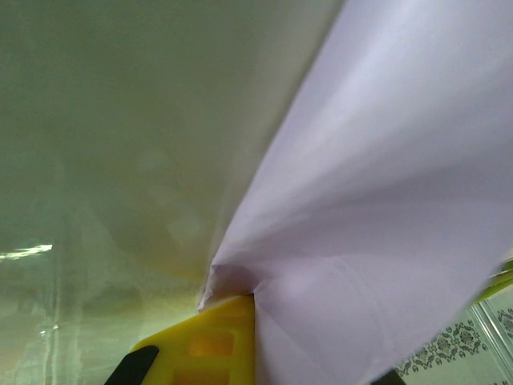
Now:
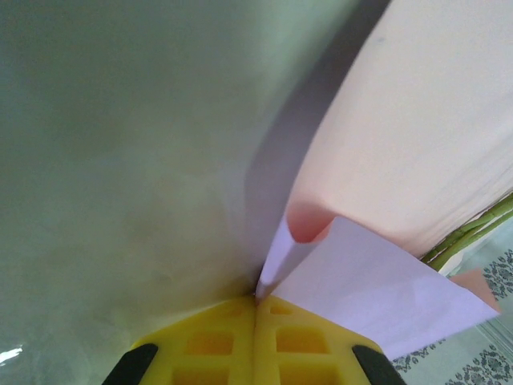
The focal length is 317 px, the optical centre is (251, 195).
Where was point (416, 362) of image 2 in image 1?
[416, 370]
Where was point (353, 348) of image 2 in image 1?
on the gripper
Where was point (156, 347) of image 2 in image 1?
on the gripper
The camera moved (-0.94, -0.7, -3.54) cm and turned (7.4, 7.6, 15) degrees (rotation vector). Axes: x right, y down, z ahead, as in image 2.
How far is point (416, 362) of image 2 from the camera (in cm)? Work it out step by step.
Same point in image 1: (416, 370)
Lens distortion: small
With the camera's turn undone = (416, 370) rotated by (-7.4, -7.6, -15) degrees = (420, 367)
Shift in y = 367 - 362 = 5 px, too small to triangulate
Depth by eye ≈ 76.4 cm
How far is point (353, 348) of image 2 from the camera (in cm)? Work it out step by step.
Same point in image 1: it moves with the camera, so can't triangulate
Depth by eye ≈ 6.2 cm
